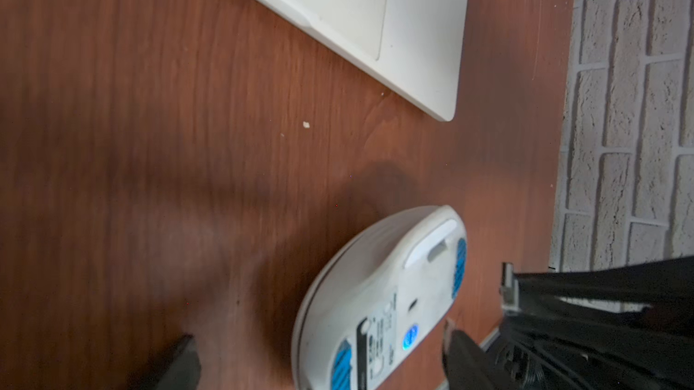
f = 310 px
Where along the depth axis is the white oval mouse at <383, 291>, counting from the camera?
about 11.7 centimetres
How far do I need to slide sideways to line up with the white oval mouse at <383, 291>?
right 2.2 centimetres
